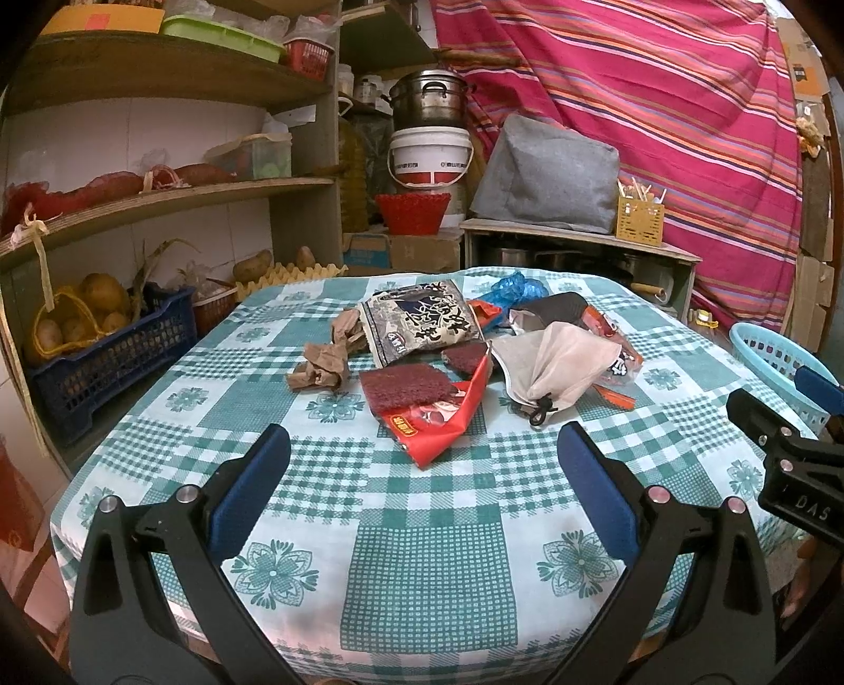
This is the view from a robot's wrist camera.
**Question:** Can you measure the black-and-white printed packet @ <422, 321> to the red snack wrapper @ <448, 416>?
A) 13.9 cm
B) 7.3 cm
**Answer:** A

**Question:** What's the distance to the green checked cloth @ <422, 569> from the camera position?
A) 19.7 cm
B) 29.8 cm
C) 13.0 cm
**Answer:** C

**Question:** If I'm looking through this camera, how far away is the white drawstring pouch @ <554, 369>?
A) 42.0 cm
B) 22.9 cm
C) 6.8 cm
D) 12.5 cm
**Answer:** B

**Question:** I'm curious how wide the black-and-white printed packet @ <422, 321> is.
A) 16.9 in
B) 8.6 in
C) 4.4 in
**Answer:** C

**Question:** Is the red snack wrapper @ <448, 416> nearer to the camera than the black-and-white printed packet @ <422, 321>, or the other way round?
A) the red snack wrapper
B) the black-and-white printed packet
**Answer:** A

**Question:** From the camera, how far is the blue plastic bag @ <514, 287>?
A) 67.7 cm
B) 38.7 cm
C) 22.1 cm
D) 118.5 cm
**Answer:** B

